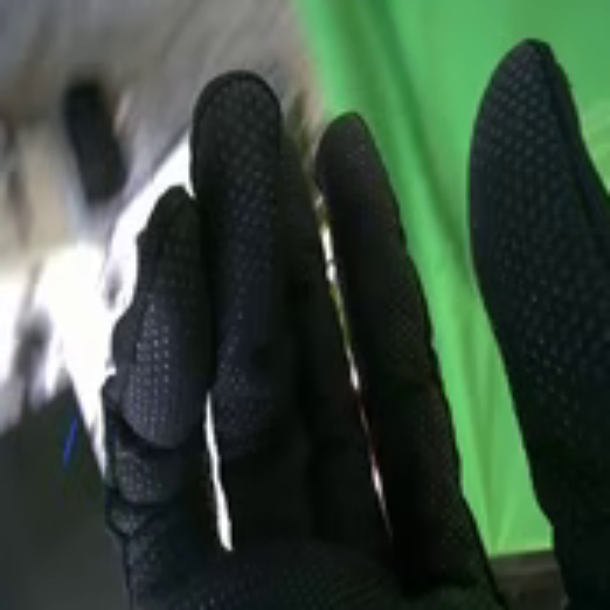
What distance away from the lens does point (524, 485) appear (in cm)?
127.4

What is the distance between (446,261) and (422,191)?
0.508ft

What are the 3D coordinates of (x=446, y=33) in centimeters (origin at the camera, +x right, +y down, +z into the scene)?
(43.8, -47.0, 120.9)

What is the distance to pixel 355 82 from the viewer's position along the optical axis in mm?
1352

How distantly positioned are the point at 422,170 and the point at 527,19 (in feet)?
1.238

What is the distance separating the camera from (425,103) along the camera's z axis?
4.179 ft

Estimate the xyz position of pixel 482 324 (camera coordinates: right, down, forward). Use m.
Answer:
(0.586, 0.036, 1.268)

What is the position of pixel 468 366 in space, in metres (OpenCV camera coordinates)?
(0.554, 0.118, 1.304)

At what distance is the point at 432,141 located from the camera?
1.275 m

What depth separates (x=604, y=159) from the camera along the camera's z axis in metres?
1.005

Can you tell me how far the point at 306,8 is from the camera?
1389mm

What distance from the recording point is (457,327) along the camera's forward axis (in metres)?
1.304

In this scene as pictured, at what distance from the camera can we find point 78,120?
186.5 centimetres

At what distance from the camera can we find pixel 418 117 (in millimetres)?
1288
